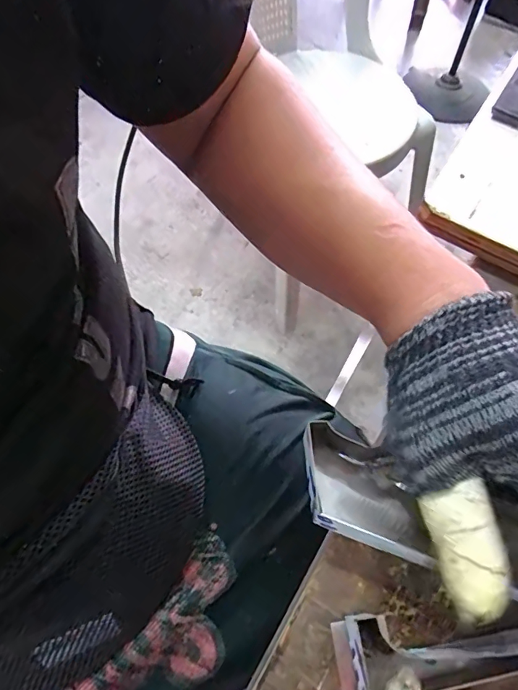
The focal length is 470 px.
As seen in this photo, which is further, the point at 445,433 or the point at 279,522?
the point at 279,522

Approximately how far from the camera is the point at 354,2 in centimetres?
106.7

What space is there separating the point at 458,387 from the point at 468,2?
240.9 cm

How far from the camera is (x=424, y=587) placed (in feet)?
0.712

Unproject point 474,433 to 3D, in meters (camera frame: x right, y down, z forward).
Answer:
(0.085, 0.035, 0.179)

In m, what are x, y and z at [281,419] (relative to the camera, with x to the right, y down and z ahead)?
(0.020, 0.066, 0.408)

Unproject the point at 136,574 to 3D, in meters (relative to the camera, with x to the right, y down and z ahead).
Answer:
(-0.084, 0.160, 0.323)

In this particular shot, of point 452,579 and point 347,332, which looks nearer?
point 452,579

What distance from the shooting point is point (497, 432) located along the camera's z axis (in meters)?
0.175

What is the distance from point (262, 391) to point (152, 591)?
0.181 m

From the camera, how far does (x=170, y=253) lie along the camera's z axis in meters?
1.344

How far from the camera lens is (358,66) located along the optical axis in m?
1.083

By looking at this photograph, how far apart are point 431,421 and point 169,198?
134.6cm

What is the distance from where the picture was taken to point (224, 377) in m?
0.426

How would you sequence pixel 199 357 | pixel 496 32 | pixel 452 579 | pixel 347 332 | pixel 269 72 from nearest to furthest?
pixel 452 579, pixel 269 72, pixel 199 357, pixel 347 332, pixel 496 32

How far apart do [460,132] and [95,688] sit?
1.743 m

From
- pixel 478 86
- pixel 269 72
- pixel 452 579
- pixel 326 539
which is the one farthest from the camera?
pixel 478 86

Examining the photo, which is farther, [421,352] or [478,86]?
[478,86]

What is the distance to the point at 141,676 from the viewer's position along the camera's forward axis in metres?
0.348

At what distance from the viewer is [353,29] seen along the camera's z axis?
1.086 m

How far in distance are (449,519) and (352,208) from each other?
0.523 ft

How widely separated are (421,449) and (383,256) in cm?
9.9

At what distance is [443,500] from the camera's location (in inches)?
7.16
